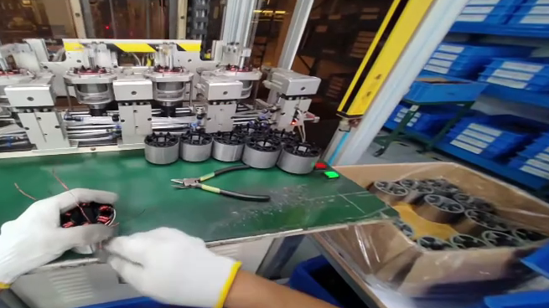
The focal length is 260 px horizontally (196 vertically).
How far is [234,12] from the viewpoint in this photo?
99.6 cm

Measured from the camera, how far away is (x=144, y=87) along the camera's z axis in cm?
37.7

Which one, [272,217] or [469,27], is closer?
[272,217]

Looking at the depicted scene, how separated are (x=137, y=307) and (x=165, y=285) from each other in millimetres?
821

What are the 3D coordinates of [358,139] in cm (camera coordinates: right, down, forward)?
(15.7, -4.1, 62.9)

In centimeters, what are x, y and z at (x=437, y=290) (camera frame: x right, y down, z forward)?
(25.0, 30.0, 55.3)

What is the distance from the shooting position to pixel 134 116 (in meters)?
0.402

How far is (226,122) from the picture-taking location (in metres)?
0.502

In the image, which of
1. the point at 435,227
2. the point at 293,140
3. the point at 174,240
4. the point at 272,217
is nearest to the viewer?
the point at 174,240

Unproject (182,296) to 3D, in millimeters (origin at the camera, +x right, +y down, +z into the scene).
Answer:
(-75, 160, 209)

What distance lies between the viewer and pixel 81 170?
0.431m

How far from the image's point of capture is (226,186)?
503 millimetres

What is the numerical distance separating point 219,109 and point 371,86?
10.37 inches

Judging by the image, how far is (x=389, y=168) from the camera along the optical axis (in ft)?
2.445

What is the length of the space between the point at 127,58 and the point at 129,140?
347 mm

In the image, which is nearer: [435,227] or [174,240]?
[174,240]

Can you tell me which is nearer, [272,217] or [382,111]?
[272,217]

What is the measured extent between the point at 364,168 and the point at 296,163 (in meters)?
0.267

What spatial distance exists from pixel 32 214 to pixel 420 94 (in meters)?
2.537

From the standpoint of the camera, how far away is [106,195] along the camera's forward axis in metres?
0.260

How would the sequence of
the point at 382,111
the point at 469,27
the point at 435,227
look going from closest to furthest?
the point at 382,111 → the point at 435,227 → the point at 469,27

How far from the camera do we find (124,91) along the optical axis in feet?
1.189

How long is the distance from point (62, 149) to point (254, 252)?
70.0 cm
